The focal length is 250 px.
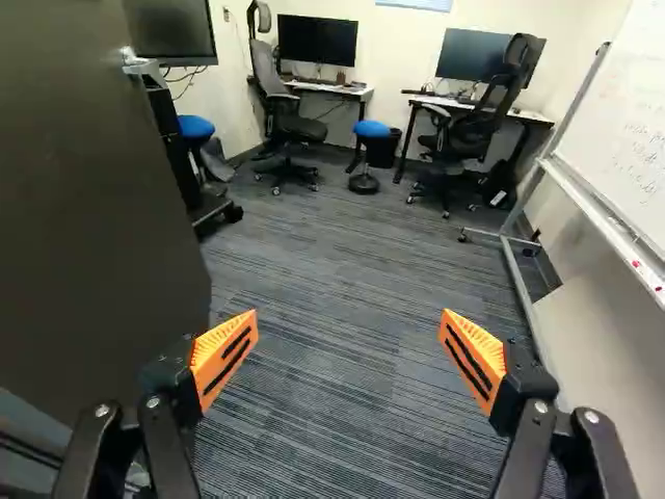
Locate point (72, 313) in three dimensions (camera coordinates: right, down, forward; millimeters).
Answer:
(-452, 91, 402)

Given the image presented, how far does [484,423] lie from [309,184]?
85.56 inches

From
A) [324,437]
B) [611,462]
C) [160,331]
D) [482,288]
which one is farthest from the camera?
[482,288]

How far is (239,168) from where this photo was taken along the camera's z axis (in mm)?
2598

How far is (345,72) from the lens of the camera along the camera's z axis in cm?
274.1

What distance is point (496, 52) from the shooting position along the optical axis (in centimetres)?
209.9

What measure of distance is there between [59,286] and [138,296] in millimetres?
253

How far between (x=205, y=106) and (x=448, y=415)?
2763mm

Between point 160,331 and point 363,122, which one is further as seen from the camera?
point 363,122

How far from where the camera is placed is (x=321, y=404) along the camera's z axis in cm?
96.4

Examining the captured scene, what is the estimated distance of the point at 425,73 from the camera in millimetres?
2531

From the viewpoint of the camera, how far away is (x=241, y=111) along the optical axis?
8.487 ft

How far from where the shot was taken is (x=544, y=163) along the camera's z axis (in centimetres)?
138.9

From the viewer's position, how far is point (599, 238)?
49.45 inches

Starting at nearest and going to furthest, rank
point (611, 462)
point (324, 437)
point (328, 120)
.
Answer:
point (611, 462) → point (324, 437) → point (328, 120)

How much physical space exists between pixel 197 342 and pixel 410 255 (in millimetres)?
1694

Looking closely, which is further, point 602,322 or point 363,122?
point 363,122

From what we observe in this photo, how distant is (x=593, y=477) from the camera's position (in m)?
0.077

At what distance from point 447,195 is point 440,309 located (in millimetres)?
1334

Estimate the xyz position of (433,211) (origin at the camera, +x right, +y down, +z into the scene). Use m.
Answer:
(0.836, -0.436, 2.237)

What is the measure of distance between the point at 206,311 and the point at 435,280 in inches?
51.57

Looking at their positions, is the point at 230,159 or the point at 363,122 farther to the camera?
the point at 230,159

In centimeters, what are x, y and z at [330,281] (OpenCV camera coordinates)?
(-6.4, 12.9, 147.8)
